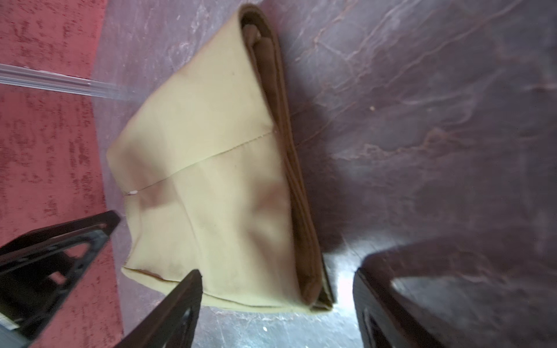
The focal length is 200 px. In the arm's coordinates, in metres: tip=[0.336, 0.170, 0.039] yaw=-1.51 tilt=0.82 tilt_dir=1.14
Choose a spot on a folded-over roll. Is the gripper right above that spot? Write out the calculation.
Folded-over roll: at (202, 156)
Where the gripper would land: (287, 274)
Gap right in the picture ≈ -0.074 m
Gap up in the picture ≈ 0.054 m
Picture right, in the arm's axes = (cos(yaw), sin(yaw)) = (cos(-1.51), sin(-1.51)) = (0.061, -0.998)
Picture up, in the arm's axes = (-sin(yaw), cos(yaw)) = (0.998, 0.061)
Move = gap right × picture right + gap up × picture up = -0.074 × (0.061, -0.998) + 0.054 × (0.998, 0.061) = (0.049, 0.077) m
New position = tip + move = (0.336, 0.170) + (0.049, 0.077) = (0.385, 0.247) m
Length of the move = √(0.049² + 0.077²) = 0.091 m
Lined up (within 0.02 m)? 0.091 ≥ 0.02, so no
